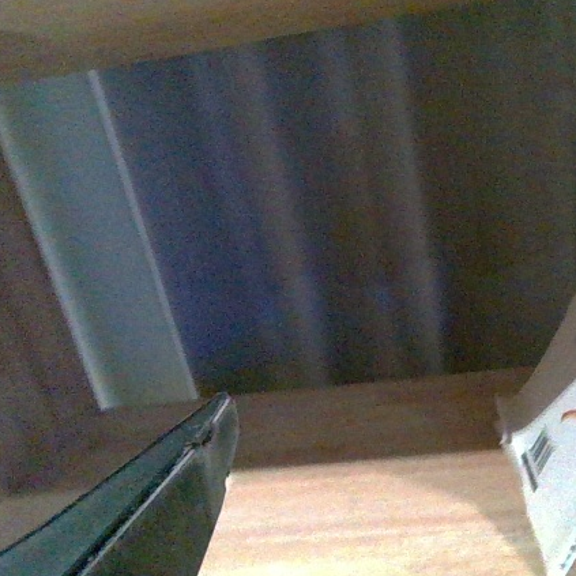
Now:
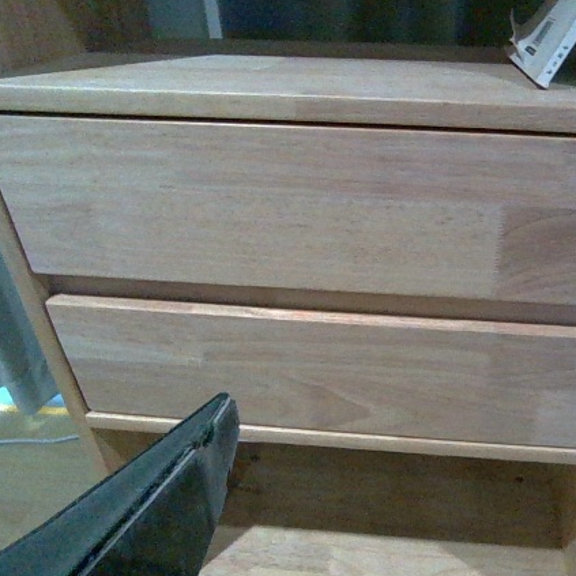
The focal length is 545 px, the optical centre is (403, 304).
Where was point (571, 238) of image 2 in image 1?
out of view
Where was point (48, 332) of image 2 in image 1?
out of view
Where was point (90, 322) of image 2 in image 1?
out of view
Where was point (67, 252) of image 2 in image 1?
out of view
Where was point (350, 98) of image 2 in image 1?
out of view
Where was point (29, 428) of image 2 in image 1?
out of view
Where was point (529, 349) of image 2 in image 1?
out of view
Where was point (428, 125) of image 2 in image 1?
out of view
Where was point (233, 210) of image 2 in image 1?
out of view
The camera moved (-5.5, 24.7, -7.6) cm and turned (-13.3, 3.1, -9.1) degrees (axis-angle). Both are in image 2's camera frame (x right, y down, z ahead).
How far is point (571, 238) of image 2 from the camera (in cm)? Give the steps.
In image 1: out of view, so can't triangulate
Estimated depth ≈ 39.6 cm
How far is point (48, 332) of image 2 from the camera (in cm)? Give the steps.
In image 1: out of view, so can't triangulate
Estimated depth ≈ 48.9 cm
